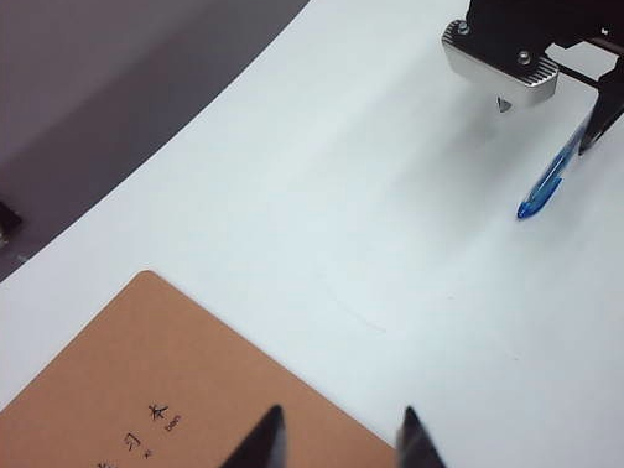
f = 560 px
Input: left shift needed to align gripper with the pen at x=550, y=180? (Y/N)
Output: N
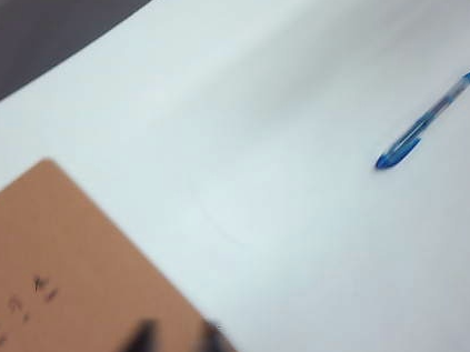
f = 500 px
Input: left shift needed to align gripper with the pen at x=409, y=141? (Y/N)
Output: N
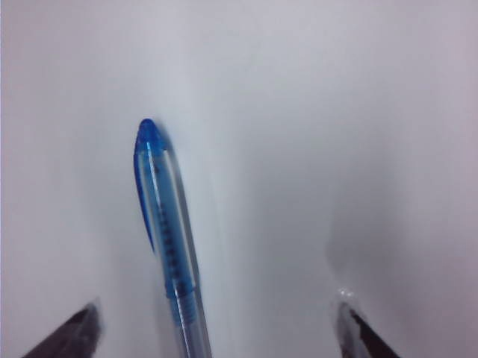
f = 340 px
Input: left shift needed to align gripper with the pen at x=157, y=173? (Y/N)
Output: Y
